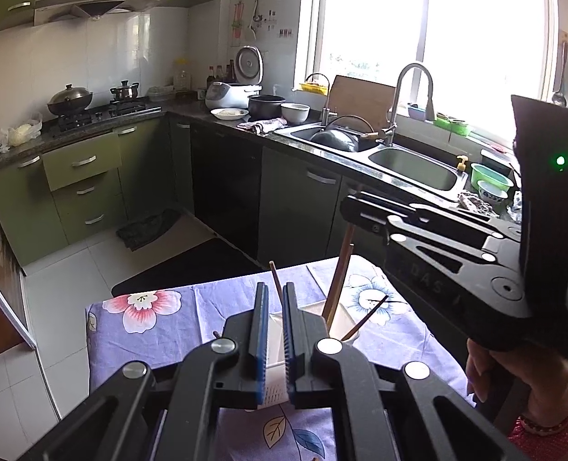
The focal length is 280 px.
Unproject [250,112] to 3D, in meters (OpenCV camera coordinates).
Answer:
(-0.174, -0.632, 1.404)

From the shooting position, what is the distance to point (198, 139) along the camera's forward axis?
1484 millimetres

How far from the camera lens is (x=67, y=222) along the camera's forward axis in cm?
137.8

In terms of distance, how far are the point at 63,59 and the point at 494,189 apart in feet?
8.261

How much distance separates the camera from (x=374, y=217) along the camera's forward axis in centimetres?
18.0

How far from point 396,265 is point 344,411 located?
8.1cm

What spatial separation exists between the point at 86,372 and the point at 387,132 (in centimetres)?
174.7

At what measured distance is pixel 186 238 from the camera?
1804mm

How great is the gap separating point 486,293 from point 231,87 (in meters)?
1.612

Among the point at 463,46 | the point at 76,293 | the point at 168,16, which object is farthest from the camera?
the point at 168,16

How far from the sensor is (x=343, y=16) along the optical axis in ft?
4.219

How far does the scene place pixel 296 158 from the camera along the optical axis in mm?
1074

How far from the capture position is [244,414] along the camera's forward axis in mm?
337

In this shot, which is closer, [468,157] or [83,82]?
[468,157]

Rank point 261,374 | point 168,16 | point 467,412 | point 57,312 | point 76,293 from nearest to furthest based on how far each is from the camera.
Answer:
point 467,412 → point 261,374 → point 57,312 → point 76,293 → point 168,16

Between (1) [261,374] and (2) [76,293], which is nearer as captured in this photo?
(1) [261,374]

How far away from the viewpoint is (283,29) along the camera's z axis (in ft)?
4.698

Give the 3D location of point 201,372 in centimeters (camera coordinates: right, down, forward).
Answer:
(-2.2, 3.9, 6.7)

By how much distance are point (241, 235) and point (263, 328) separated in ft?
4.975

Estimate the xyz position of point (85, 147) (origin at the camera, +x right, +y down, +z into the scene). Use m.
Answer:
(-1.079, -0.449, 1.205)

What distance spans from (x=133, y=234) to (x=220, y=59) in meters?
1.416

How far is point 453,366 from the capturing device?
1.335ft

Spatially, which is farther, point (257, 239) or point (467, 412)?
point (257, 239)
